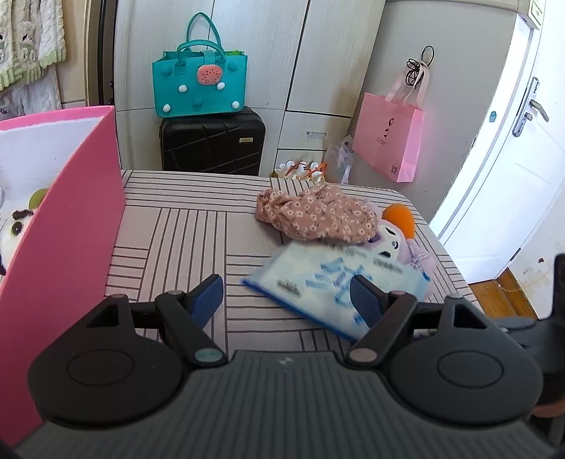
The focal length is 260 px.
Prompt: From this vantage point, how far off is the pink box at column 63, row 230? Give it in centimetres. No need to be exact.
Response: 11 cm.

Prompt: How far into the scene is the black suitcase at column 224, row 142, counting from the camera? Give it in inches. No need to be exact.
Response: 32 in.

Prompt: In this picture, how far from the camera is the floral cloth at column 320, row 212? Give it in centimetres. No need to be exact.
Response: 22 cm.

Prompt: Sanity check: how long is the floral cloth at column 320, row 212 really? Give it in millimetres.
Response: 116 mm.

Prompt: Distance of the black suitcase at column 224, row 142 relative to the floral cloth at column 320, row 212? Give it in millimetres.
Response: 679 mm.

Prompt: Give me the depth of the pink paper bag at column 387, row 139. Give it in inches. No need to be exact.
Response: 33 in.

